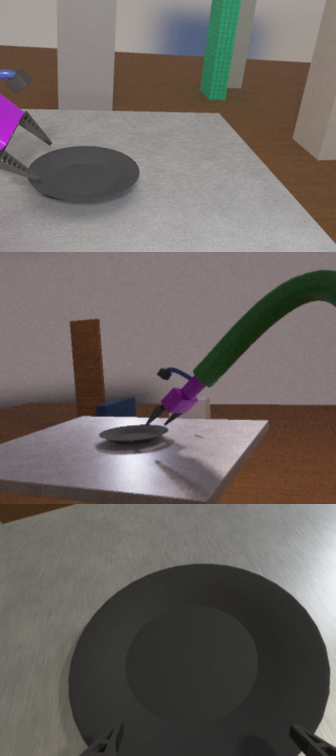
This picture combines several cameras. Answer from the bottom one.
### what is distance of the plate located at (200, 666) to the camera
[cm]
That's 18.8 cm.

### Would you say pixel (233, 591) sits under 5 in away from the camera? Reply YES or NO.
NO.

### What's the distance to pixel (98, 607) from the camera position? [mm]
It's 260 mm away.

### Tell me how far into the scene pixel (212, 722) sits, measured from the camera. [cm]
Depth: 16.1 cm.

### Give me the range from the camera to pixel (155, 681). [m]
That's 0.188 m.

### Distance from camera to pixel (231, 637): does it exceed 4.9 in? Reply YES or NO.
YES.

